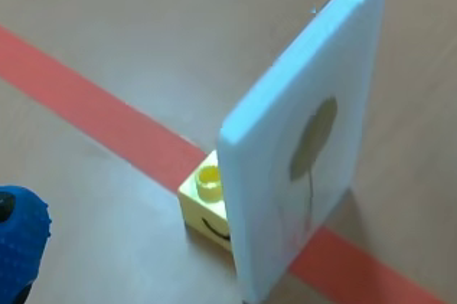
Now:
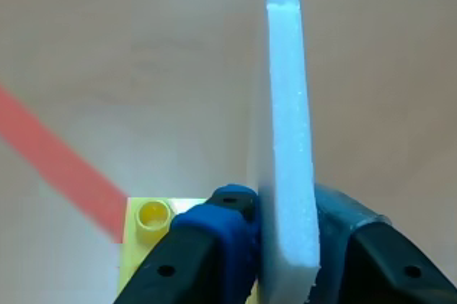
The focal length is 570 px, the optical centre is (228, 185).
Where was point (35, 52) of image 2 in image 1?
out of view
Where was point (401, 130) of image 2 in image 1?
out of view
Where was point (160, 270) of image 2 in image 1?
on the gripper
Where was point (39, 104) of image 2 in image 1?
out of view
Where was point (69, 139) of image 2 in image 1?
out of view
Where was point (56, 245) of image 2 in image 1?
out of view
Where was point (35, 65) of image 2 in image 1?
out of view
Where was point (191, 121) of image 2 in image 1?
out of view
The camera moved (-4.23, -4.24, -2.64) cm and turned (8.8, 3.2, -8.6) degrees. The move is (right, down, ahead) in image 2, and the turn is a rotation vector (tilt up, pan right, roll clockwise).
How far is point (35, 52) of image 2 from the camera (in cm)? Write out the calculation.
Match in image 1: out of view, so can't triangulate
Depth ≈ 30.9 cm
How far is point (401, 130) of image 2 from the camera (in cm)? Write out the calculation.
Match in image 1: out of view, so can't triangulate
Depth ≈ 29.9 cm
